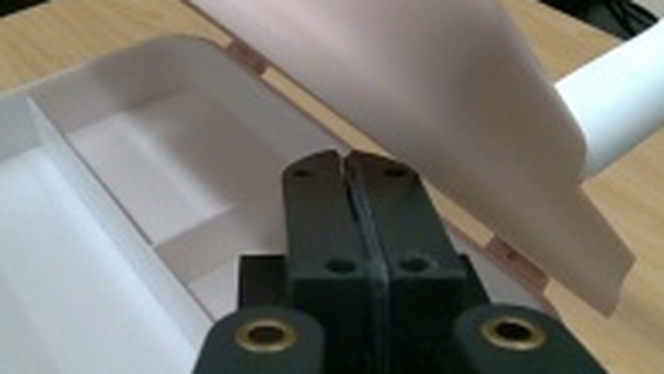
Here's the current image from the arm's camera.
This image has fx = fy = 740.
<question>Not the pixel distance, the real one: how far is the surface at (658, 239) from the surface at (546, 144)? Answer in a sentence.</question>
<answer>A straight line from the surface at (658, 239) to the surface at (546, 144) would be 34.2 cm long.</answer>
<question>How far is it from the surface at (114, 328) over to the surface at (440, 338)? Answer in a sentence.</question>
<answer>The Euclidean distance from the surface at (114, 328) to the surface at (440, 338) measures 17.5 cm.</answer>
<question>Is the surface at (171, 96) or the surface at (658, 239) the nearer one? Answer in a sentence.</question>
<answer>In this photo, of the surface at (171, 96) and the surface at (658, 239), the one closer to the camera is the surface at (171, 96).</answer>
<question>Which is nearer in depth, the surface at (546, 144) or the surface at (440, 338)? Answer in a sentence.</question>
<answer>Of the surface at (546, 144) and the surface at (440, 338), the one in front from the camera's view is the surface at (440, 338).</answer>
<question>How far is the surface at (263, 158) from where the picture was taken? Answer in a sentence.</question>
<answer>The camera sees the surface at (263, 158) at a depth of 29.2 cm.</answer>
